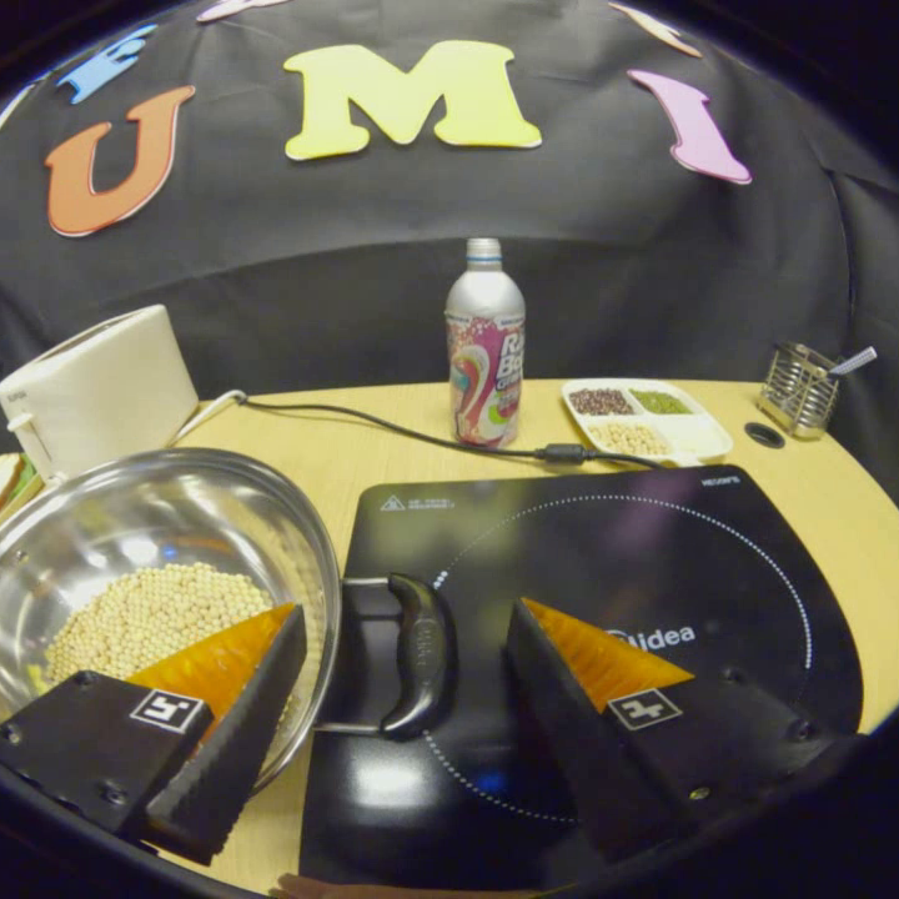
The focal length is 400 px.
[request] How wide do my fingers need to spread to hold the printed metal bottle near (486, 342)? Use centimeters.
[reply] 6 cm
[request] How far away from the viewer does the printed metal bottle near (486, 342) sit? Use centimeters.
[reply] 29 cm
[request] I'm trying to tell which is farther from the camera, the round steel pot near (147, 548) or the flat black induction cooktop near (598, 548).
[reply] The round steel pot
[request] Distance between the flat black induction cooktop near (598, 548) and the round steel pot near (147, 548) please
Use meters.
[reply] 0.28 m
